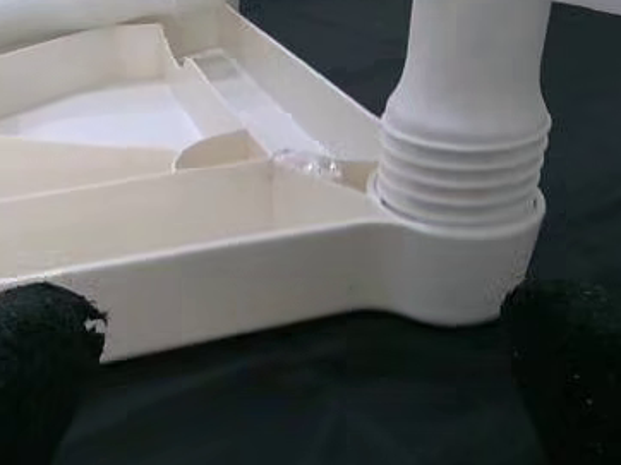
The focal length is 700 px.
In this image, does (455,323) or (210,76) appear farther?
(210,76)

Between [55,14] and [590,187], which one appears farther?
[55,14]

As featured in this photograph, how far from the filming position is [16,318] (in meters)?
0.079

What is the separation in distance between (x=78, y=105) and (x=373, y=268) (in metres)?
0.220

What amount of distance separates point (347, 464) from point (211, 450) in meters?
0.032

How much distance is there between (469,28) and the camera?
16.8 centimetres

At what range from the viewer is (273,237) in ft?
0.565

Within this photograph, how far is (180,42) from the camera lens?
0.404 meters

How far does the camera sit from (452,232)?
189 mm

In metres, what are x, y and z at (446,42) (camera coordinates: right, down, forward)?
(0.032, -0.045, 0.172)

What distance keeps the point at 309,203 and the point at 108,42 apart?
0.717 ft

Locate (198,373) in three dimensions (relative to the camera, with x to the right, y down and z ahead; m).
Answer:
(-0.030, 0.038, 0.184)

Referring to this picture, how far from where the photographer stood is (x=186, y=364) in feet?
0.613

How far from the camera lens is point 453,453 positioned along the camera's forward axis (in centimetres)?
16.4

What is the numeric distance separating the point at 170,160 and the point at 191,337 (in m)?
0.068

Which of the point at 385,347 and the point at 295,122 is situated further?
the point at 295,122

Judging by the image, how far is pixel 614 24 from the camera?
1.629 feet

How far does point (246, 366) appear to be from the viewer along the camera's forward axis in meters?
0.186

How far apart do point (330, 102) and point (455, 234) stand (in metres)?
0.112

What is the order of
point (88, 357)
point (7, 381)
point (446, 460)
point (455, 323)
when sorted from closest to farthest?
1. point (7, 381)
2. point (88, 357)
3. point (446, 460)
4. point (455, 323)

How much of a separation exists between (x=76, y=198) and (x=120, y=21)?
223 millimetres

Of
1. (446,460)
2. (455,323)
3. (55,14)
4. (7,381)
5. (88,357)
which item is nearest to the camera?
(7,381)

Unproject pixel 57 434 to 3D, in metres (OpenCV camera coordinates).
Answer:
(-0.033, 0.026, 0.087)
